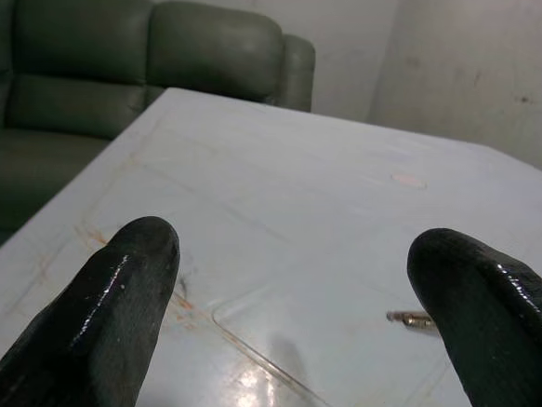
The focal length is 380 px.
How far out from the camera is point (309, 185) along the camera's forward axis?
0.448 m

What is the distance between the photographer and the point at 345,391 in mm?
191

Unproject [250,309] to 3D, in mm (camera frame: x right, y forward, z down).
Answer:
(-13, 233, 66)

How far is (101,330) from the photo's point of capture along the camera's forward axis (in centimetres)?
6.0

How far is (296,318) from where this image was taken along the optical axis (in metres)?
0.234

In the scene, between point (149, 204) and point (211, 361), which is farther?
point (149, 204)

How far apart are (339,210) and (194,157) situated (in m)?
0.192

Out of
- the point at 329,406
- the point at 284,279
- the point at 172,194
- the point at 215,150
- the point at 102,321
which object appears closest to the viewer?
the point at 102,321

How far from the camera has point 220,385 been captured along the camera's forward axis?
0.592 ft

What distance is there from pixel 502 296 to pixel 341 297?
0.198 meters

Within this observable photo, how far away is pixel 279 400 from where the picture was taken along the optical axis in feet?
0.588

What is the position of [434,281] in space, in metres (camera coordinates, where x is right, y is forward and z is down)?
(0.039, 0.089, 0.019)

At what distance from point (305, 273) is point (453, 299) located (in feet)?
0.657

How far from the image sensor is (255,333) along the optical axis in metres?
0.215

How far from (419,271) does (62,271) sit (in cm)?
21.7

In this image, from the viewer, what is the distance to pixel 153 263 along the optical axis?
0.082 meters

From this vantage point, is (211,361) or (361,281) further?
(361,281)

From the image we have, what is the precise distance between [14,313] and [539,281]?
0.745 feet

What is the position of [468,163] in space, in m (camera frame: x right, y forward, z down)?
(0.371, 0.706, -0.075)

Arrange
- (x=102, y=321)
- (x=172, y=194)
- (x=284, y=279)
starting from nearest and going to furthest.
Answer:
(x=102, y=321), (x=284, y=279), (x=172, y=194)

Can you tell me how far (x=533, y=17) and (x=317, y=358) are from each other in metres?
1.117

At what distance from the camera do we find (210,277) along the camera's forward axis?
0.835 ft
